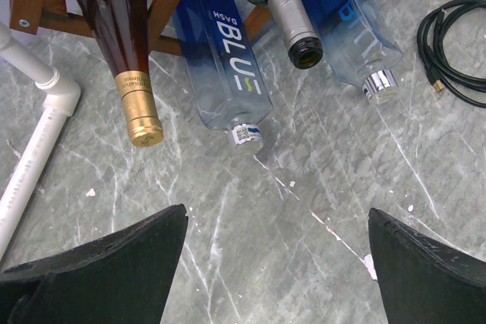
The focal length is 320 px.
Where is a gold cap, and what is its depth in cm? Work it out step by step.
Location: (145, 129)
Edge pixels: (130, 71), (149, 145)
Apparent span = sqrt((149 - 130)^2 + (145 - 71)^2) = 76 px
Physical span: about 6.7 cm
Depth = focal length * physical span / apparent span = 320 * 6.7 / 76 = 28.2 cm
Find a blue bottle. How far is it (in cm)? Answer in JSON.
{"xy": [232, 100], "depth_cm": 30.8}
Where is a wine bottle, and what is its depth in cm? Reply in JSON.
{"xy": [116, 17], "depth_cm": 28.6}
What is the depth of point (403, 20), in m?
0.44
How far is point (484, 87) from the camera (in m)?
0.39
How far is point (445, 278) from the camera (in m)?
0.08
